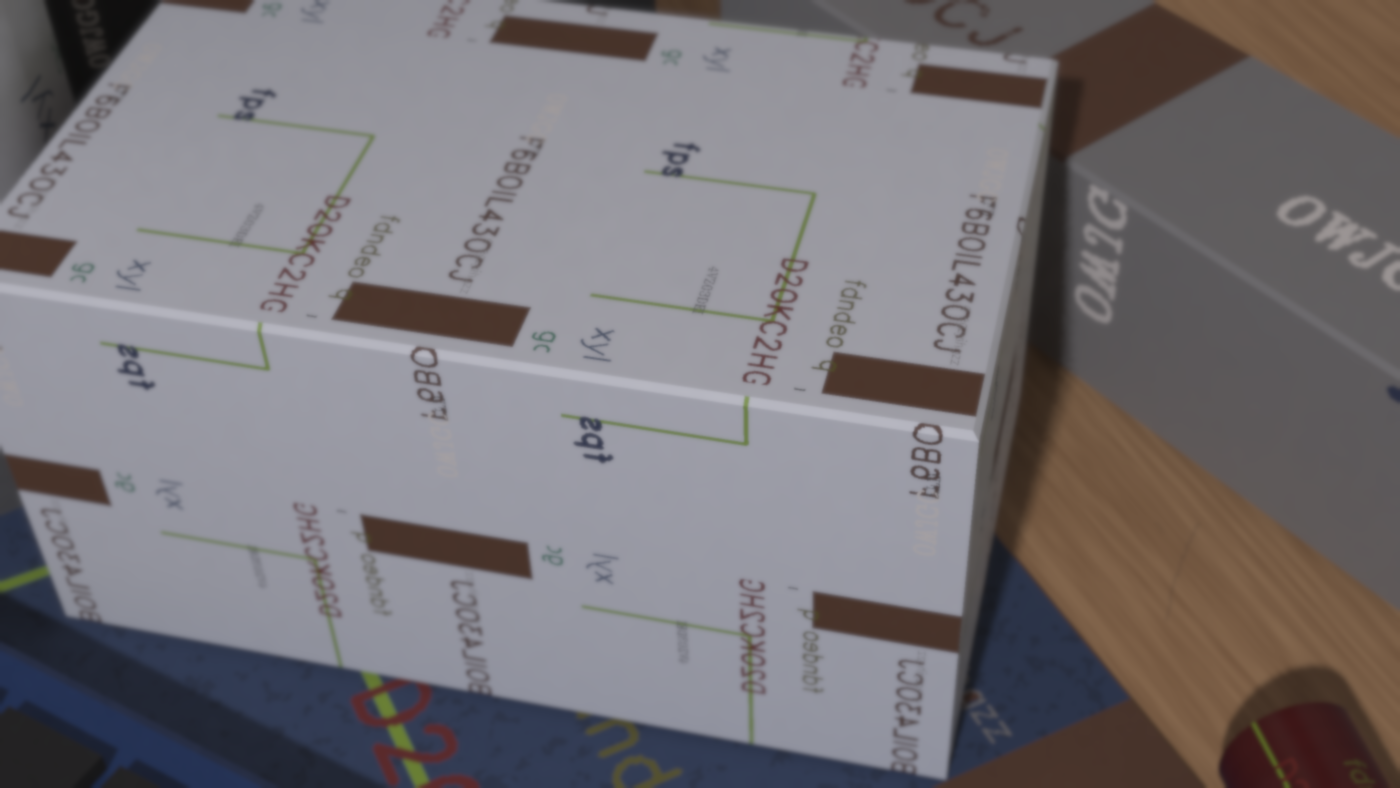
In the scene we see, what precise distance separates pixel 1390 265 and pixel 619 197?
110mm

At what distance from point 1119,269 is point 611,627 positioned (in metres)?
0.10

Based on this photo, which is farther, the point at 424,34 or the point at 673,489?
the point at 424,34

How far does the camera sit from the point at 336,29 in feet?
0.92

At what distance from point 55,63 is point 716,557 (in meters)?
0.12

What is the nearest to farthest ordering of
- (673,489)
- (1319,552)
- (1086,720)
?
(673,489), (1086,720), (1319,552)

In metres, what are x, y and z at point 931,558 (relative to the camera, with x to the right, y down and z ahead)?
(0.027, 0.019, 0.233)

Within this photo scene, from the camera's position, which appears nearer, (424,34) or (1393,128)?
(424,34)

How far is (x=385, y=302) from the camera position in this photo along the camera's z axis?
23.7cm

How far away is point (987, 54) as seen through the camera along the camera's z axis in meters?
0.27

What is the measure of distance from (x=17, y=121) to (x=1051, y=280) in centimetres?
15.5

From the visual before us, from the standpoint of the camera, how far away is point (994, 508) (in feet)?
0.93

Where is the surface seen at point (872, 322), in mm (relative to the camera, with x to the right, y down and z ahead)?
(20, -8, 232)

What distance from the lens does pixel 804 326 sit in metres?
0.23

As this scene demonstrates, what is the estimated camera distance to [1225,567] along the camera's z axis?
290mm

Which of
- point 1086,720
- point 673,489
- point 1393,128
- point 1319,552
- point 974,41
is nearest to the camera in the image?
point 673,489

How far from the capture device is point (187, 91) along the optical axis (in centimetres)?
26.9

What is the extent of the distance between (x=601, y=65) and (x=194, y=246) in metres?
0.06

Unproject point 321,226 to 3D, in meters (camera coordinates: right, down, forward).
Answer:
(-0.047, -0.021, 0.247)

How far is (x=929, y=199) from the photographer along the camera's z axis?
0.813ft

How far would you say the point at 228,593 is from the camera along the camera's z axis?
10.74 inches

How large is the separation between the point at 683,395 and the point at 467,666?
66 mm

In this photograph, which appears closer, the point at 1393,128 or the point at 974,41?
the point at 974,41
